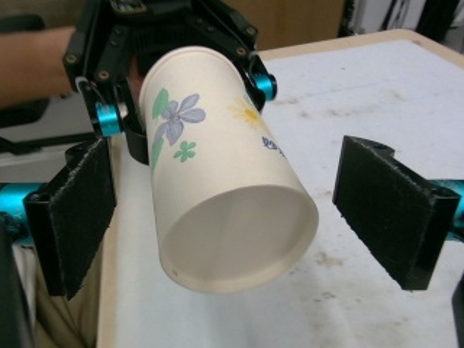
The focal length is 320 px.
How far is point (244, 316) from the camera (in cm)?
23.1
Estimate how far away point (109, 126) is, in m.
0.155
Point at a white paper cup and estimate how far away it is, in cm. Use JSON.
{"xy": [237, 210], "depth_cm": 8.6}
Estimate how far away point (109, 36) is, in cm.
18.3
